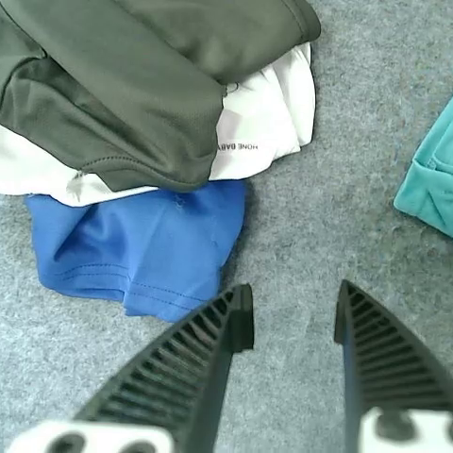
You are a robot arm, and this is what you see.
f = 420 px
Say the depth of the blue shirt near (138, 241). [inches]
~10 inches
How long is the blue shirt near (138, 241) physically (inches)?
~5 inches
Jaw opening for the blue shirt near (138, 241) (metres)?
~0.07 metres
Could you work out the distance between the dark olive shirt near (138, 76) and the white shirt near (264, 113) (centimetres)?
~8 centimetres
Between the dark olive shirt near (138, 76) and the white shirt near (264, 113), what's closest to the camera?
the dark olive shirt
